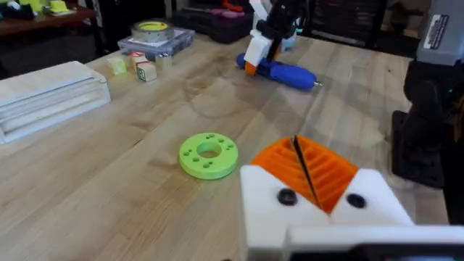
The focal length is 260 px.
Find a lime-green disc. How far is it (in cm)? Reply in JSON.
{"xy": [208, 152], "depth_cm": 41.5}
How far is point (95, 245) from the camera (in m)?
0.290
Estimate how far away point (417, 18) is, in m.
1.721
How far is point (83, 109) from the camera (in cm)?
48.6
